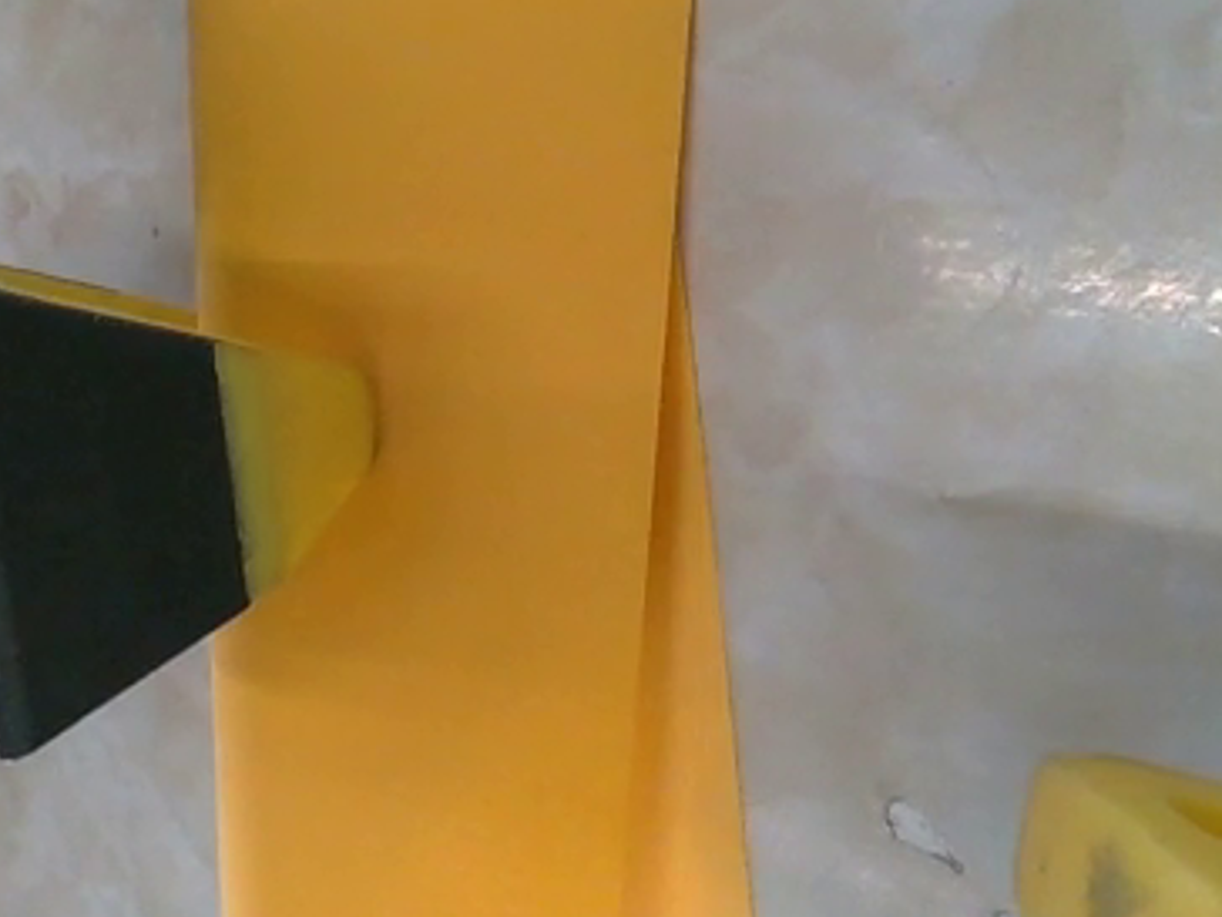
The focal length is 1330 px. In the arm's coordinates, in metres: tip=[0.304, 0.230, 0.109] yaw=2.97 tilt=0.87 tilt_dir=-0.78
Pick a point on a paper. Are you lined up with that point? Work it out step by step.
Paper: at (434, 72)
Going straight down, the gripper lands at: (1040, 602)
Offset right in the image ≈ -0.086 m
Offset up in the image ≈ 0.074 m
Image right, in the arm's axes = (cos(yaw), sin(yaw)) = (cos(2.97), sin(2.97)) = (-0.985, 0.171)
Image up, in the arm's axes = (-sin(yaw), cos(yaw)) = (-0.171, -0.985)
Move = offset right × image right + offset up × image up = -0.086 × (-0.985, 0.171) + 0.074 × (-0.171, -0.985) = (0.072, -0.088) m
Goal = tip + move = (0.304, 0.230) + (0.072, -0.088) = (0.376, 0.142) m
Distance to move = √(0.072² + (-0.088)²) = 0.114 m
Lined up (within 0.02 m)? 0.114 ≥ 0.02, so no
